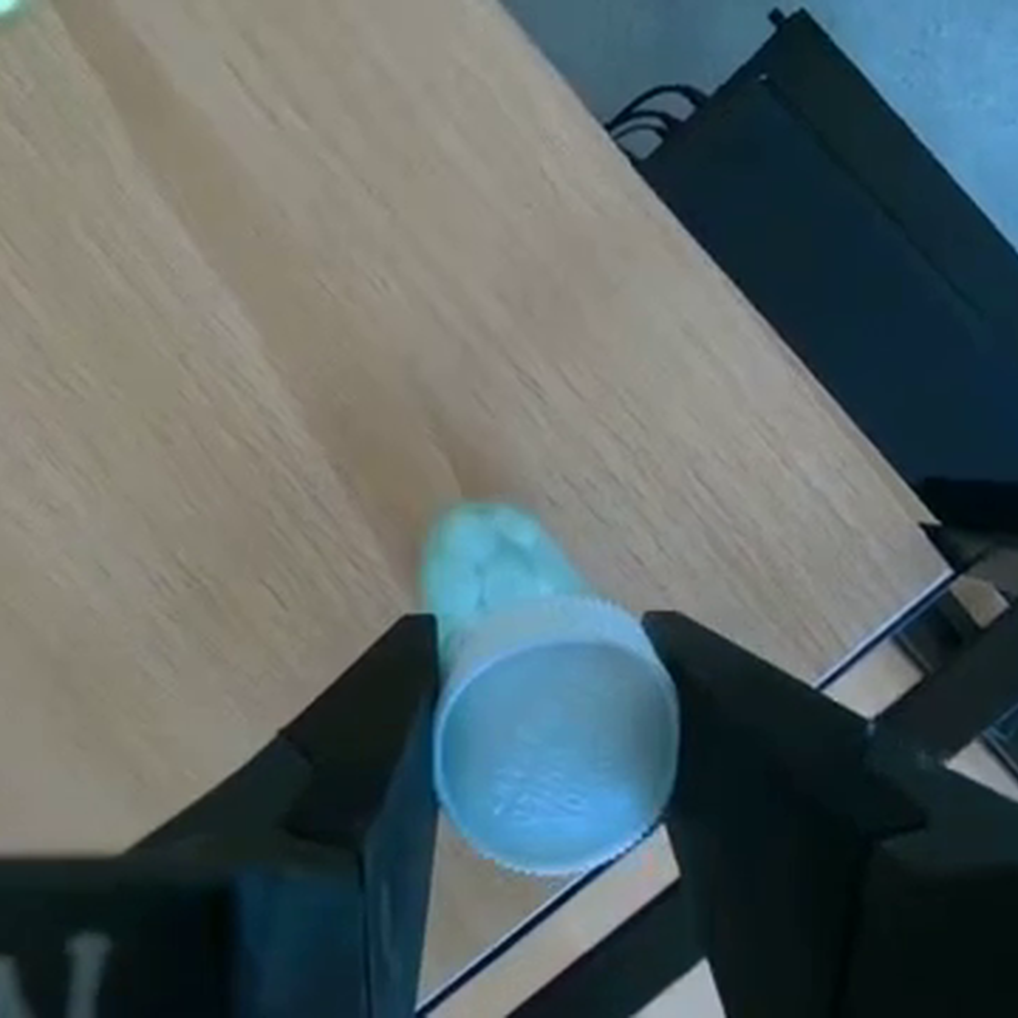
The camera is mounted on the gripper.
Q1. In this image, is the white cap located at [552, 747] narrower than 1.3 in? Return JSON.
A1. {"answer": true}

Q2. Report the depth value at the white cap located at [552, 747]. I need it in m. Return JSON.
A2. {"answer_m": 0.084}

